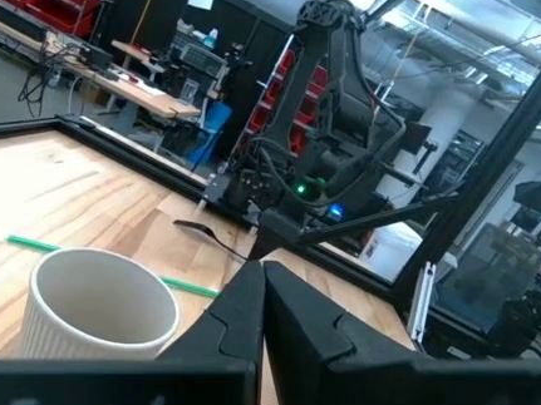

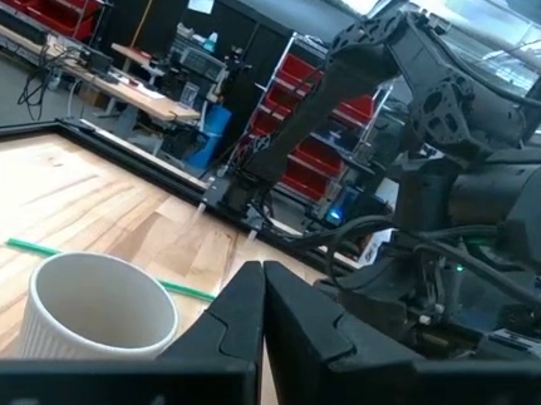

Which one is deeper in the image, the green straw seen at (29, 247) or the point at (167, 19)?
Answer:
the point at (167, 19)
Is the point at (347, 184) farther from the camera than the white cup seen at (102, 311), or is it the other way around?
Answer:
the point at (347, 184)
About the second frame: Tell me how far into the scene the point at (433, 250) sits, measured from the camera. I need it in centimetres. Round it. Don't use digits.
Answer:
thirty-one centimetres
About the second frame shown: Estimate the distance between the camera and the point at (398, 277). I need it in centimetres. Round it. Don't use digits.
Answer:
thirty-three centimetres
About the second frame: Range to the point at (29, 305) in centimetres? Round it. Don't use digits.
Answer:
nineteen centimetres
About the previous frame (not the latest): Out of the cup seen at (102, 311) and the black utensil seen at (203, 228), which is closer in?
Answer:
the cup
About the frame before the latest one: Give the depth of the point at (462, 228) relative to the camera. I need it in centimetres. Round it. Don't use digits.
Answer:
seventy-four centimetres
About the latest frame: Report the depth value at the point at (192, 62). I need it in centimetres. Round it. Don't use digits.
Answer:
three hundred three centimetres
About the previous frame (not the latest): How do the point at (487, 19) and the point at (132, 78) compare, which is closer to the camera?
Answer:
the point at (132, 78)
